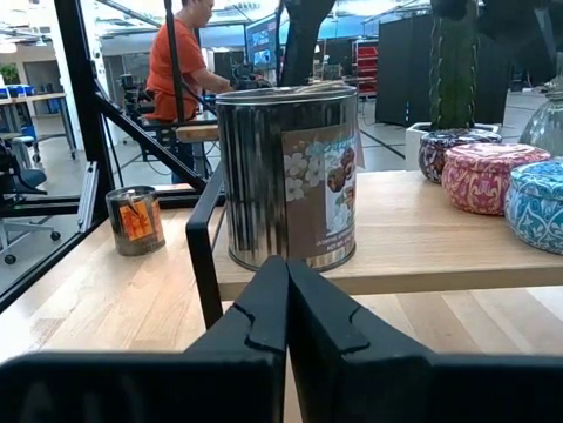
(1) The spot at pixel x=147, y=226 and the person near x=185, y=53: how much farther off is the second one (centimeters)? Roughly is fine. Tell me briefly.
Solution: Around 148 cm deeper.
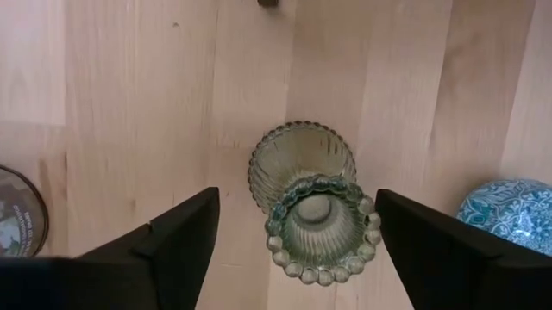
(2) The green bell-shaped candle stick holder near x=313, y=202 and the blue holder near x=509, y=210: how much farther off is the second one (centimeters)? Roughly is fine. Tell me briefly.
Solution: Around 4 cm deeper.
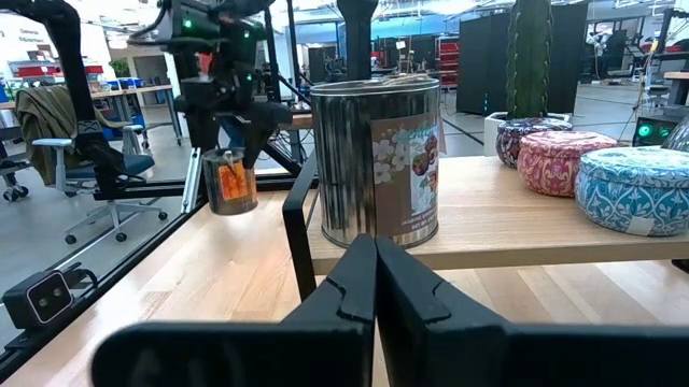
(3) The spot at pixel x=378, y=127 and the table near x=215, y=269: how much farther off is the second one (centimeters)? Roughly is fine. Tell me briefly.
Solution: Around 30 cm deeper.
